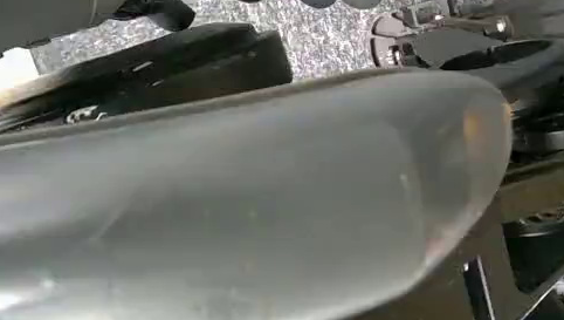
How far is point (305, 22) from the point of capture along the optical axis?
710 millimetres

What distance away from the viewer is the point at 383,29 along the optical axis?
0.641 metres

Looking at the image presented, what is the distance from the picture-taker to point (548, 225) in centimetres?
21.2

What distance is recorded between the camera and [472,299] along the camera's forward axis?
0.581 feet

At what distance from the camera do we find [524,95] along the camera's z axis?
18.4 centimetres

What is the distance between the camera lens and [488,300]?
0.594ft

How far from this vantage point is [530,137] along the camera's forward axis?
0.203 meters

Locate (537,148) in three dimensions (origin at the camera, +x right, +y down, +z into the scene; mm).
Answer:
(100, -5, 202)

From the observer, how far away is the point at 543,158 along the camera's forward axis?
19.6 cm

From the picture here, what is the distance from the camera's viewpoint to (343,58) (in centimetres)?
70.2
